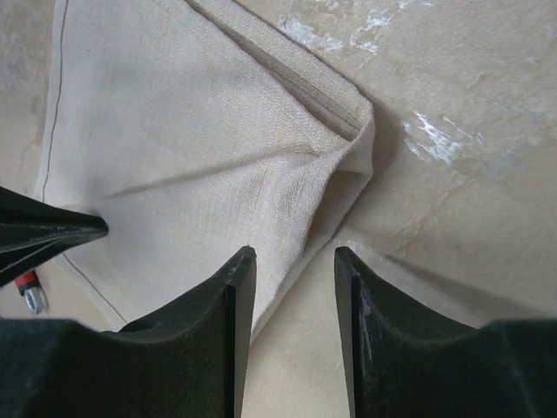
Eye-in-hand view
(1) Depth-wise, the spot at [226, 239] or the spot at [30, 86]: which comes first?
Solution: The spot at [226, 239].
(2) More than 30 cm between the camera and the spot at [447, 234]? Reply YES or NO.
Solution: NO.
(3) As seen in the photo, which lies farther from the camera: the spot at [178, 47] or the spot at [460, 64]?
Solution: The spot at [178, 47].
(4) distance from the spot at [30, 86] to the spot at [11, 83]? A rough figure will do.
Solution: Approx. 4 cm.
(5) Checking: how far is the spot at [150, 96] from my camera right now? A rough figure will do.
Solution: Approx. 23 cm.
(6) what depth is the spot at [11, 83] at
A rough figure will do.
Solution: Approx. 36 cm.
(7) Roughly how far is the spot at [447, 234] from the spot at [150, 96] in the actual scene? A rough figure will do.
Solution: Approx. 18 cm.
